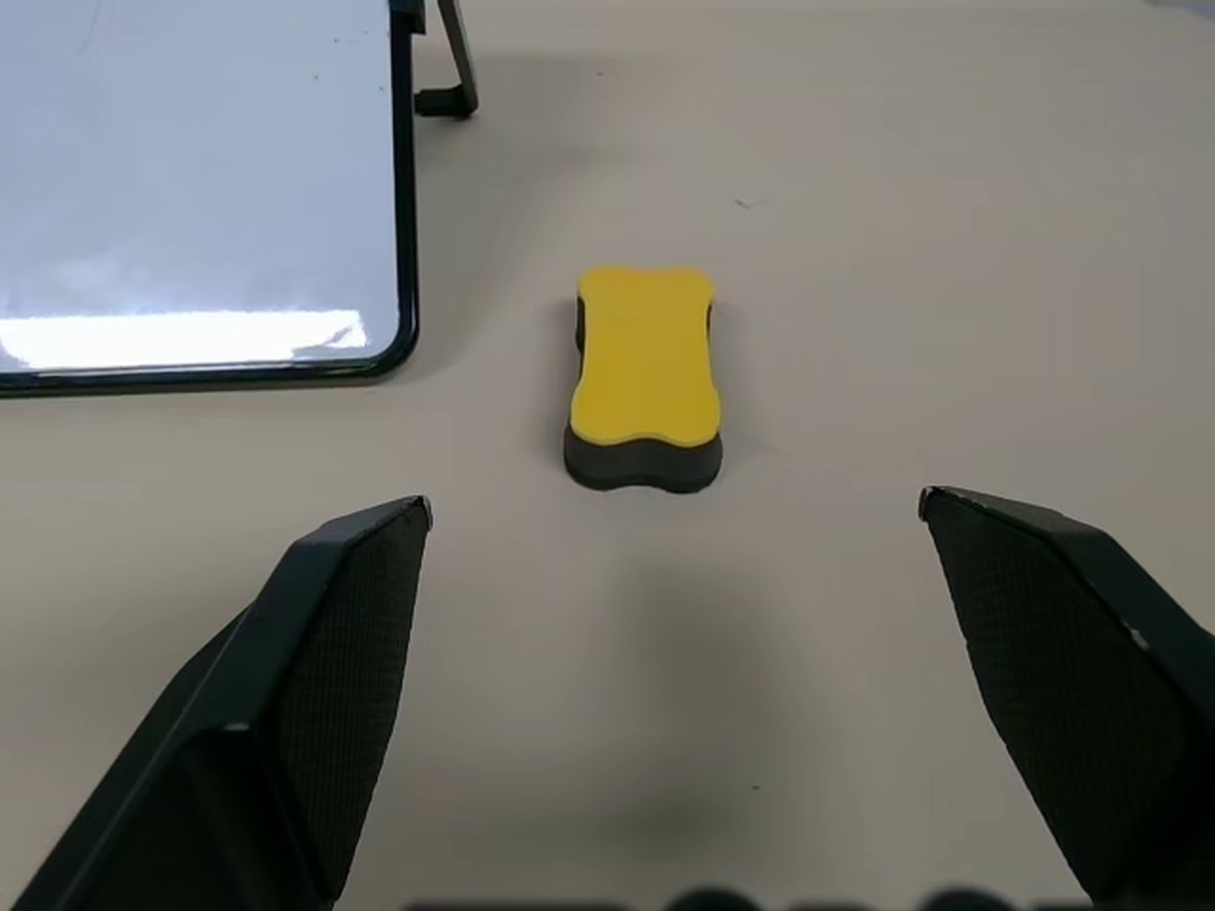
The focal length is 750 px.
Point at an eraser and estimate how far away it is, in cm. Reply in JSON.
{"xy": [646, 374], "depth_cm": 18.2}
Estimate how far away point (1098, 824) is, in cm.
6.8
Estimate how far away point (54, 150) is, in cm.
18.4
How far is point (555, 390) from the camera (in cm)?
19.9
